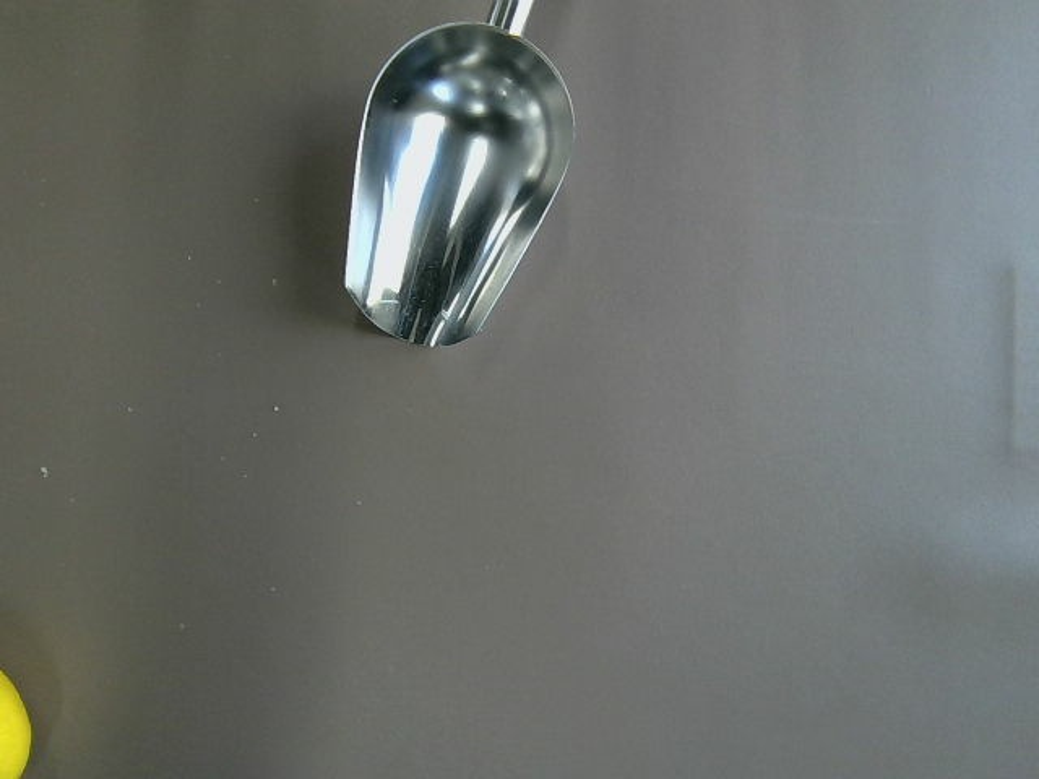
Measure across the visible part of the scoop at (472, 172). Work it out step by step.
True size ~ 9.7 cm
Opposite edges: (356, 156), (560, 185)
Size in the image = sqrt((560 - 356)**2 + (185 - 156)**2) = 206 px
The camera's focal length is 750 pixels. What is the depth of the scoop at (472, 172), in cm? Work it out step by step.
Distance = focal length * true size / size in the image = 750 * 9.7 / 206 = 35.3 cm
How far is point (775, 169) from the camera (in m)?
0.39
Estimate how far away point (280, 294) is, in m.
0.37
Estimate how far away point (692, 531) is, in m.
0.37
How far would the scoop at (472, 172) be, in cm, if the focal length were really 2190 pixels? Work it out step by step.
Distance = focal length * true size / size in the image = 2190 * 9.7 / 206 = 103.1 cm
